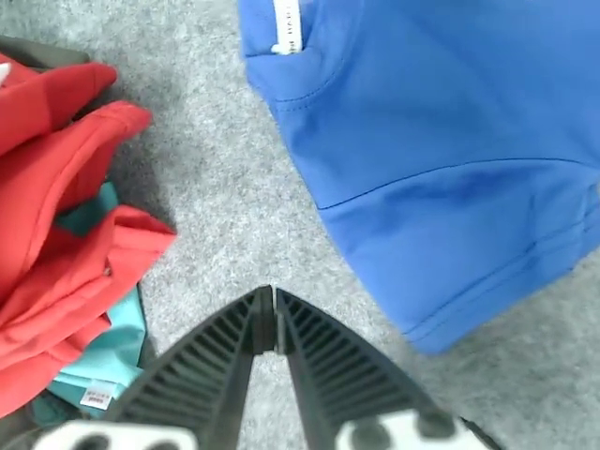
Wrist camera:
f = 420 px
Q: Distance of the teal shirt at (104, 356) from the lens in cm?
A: 22.9 cm
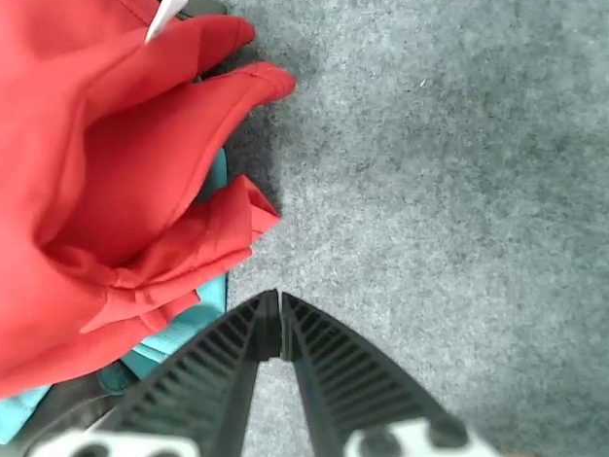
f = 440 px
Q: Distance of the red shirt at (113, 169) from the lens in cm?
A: 12.6 cm
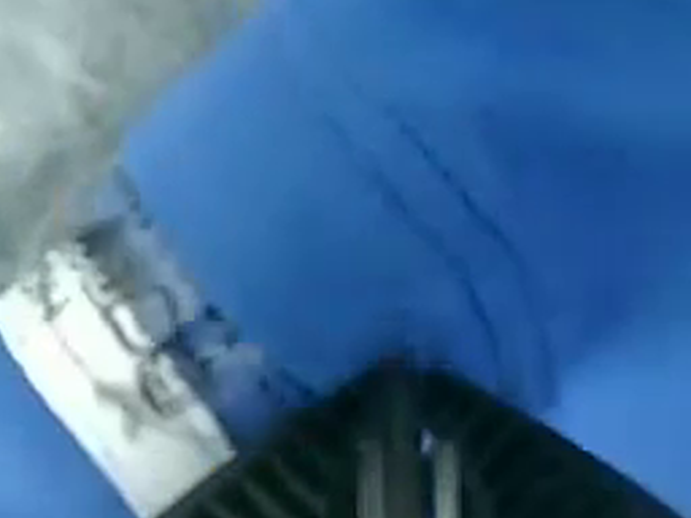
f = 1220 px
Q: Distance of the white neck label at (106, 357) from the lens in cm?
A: 11.6 cm
